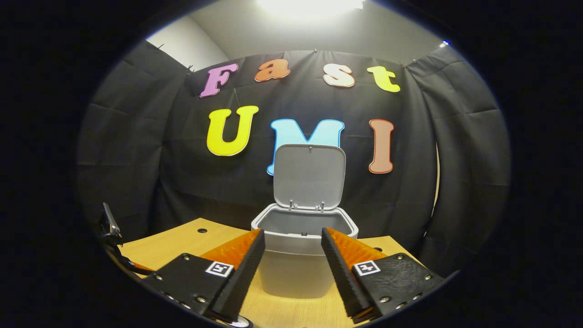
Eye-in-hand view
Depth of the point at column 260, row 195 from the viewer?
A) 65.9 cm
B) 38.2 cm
A
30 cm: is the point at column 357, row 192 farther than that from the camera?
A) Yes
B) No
A
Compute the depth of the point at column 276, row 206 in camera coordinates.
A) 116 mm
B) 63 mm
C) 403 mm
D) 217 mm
C
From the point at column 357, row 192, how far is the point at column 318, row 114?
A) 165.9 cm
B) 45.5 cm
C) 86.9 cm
B
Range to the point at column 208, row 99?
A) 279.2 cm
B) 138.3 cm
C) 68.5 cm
C
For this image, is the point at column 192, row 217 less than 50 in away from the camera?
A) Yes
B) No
A
